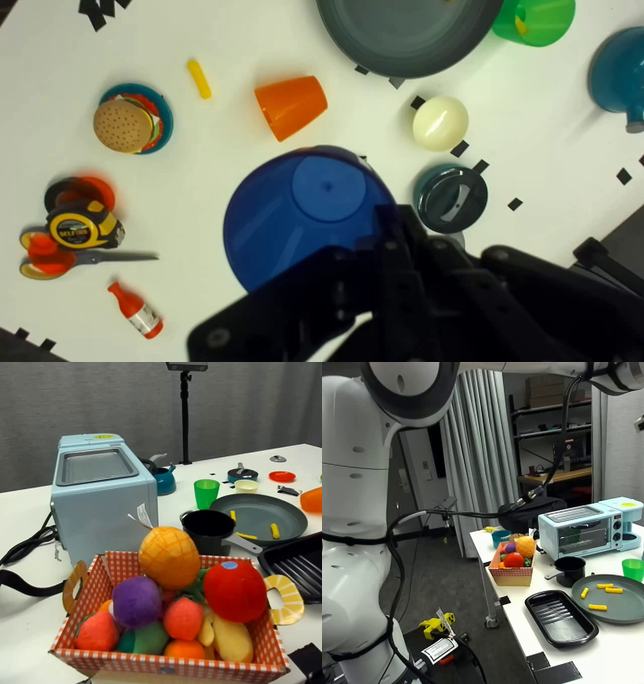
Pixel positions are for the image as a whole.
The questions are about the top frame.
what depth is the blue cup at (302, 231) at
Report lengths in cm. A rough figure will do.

18 cm.

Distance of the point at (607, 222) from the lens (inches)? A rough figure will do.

26 in.

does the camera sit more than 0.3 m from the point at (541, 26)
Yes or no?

Yes.

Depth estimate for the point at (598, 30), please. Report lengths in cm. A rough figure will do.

54 cm.

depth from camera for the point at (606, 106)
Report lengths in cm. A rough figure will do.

56 cm.

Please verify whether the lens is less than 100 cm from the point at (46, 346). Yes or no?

Yes.

